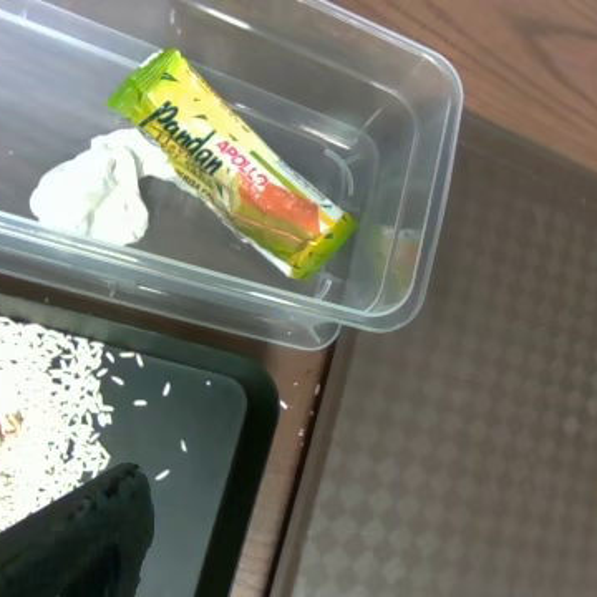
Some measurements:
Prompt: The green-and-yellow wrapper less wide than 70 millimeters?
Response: Yes.

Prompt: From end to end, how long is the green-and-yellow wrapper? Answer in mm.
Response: 135 millimeters.

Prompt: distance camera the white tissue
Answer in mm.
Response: 248 millimeters.

